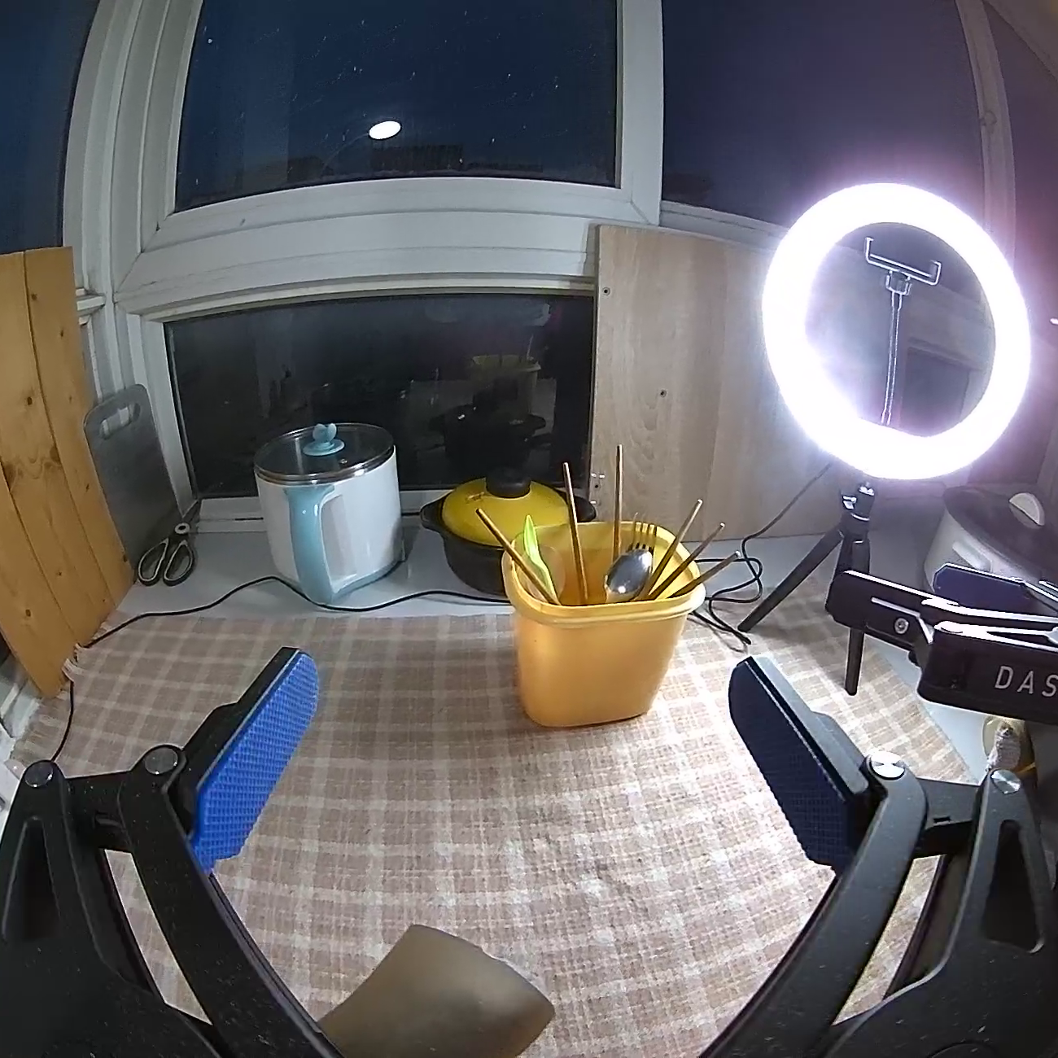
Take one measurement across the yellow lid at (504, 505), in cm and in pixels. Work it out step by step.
Real size ~ 13.0 cm
Endpoints: (446, 527), (551, 488)
Apparent size = sqrt((551 - 446)**2 + (527 - 488)**2) = 112 px
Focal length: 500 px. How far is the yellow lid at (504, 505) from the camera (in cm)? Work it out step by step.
Depth = focal length * real size / apparent size = 500 * 13.0 / 112 = 58.0 cm
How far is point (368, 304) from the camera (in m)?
0.601
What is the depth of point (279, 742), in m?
0.084
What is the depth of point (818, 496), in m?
0.688
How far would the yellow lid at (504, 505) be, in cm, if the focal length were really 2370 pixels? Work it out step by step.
Depth = focal length * real size / apparent size = 2370 * 13.0 / 112 = 275.1 cm
